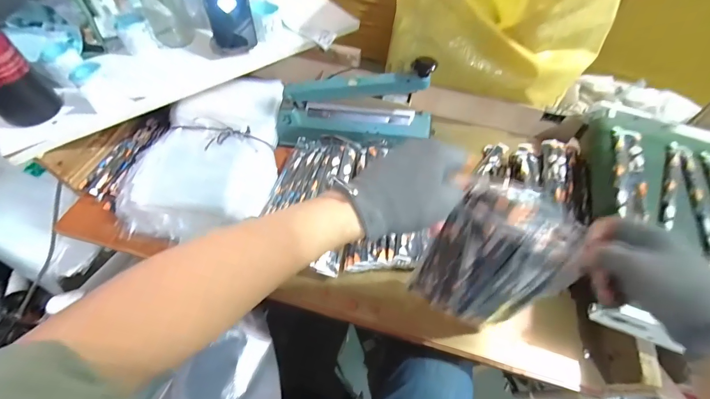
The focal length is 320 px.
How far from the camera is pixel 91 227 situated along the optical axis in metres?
0.568

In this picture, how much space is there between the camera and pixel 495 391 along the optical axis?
36.34 inches

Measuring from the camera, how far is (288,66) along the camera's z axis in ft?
2.333

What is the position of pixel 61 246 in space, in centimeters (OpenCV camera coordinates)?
(-68.0, 10.8, 74.5)

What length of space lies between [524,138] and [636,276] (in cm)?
51.7

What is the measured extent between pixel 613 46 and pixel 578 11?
2.109ft

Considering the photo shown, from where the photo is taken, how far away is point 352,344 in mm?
945

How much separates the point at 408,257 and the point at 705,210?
1.475ft

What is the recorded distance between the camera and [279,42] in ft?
2.184

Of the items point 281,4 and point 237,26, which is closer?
point 237,26

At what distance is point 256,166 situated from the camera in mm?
571

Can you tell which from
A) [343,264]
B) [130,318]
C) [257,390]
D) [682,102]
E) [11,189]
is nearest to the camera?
[130,318]

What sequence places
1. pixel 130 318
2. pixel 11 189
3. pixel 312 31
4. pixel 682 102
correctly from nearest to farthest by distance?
pixel 130 318
pixel 312 31
pixel 11 189
pixel 682 102

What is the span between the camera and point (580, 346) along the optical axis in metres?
0.490

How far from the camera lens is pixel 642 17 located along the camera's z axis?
0.940 meters

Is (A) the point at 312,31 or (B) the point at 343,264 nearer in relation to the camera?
(B) the point at 343,264

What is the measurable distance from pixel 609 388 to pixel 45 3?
1.171 meters

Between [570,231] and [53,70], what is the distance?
780 mm

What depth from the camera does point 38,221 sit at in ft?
2.782

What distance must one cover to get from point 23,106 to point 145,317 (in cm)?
55.5

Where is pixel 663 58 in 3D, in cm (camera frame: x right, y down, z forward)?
(93.4, -42.6, 97.2)

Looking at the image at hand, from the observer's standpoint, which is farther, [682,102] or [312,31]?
[682,102]

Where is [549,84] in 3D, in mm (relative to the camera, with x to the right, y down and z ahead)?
(398, -235, 658)
